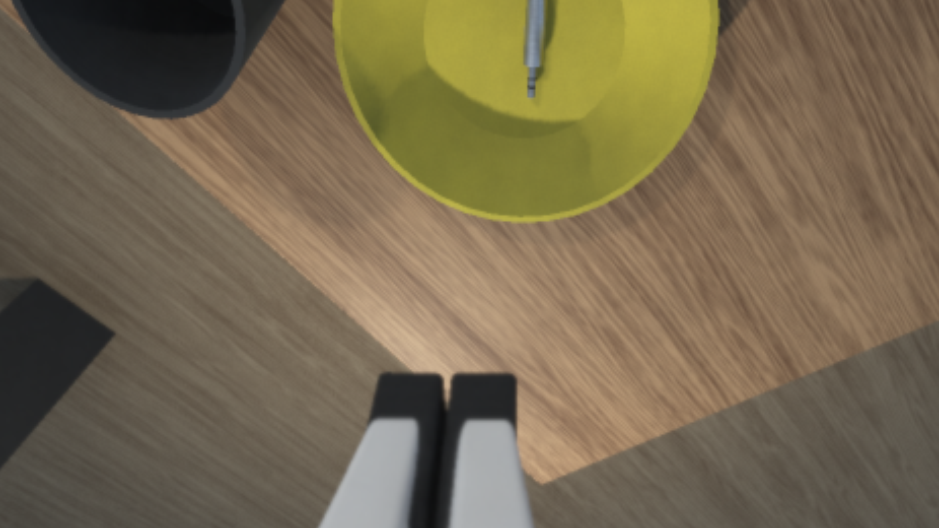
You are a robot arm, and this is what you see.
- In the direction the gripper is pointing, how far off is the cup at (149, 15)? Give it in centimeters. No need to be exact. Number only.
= 19
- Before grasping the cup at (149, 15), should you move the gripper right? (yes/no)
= No.
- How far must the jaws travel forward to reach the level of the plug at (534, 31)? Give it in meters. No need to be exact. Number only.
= 0.20
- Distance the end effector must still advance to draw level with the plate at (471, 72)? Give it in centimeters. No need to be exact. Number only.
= 21
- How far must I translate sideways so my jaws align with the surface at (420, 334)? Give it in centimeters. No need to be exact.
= 4 to the left
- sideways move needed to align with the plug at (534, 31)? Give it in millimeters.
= 18 to the right
